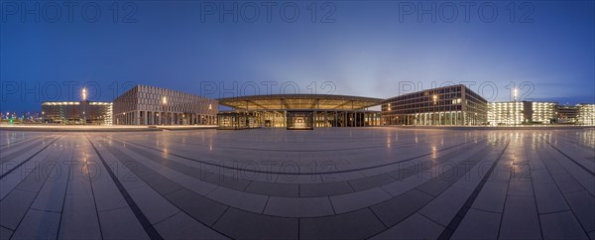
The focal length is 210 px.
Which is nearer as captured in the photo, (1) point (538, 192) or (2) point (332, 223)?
(2) point (332, 223)

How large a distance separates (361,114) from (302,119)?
22883mm

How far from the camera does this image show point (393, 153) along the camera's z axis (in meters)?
8.77

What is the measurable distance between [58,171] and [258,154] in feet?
19.2

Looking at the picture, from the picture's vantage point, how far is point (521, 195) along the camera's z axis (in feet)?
13.3

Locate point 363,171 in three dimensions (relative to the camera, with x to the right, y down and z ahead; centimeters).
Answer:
(185, 143, 580)

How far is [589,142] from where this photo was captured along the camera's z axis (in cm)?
1351

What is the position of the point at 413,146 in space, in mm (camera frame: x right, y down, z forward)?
(6179, 1406, 11055)

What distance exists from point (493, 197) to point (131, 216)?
638cm

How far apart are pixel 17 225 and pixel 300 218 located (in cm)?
416

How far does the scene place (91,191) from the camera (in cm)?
432

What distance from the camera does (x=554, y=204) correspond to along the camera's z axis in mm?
3646

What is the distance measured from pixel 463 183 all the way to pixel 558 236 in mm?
2029

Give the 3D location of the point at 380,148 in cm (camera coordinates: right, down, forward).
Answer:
(413, 141, 1032)

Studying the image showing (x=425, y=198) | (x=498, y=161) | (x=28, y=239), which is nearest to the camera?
(x=28, y=239)

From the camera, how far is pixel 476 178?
5215 mm

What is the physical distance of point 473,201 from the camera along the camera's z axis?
3.76 metres

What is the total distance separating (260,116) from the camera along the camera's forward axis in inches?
2021

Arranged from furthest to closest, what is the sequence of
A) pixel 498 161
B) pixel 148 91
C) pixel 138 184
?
pixel 148 91 > pixel 498 161 > pixel 138 184

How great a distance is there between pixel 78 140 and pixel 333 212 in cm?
2005

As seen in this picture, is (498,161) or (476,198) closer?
(476,198)

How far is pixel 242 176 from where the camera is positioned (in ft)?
17.6

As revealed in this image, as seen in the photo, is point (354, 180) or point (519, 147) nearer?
point (354, 180)
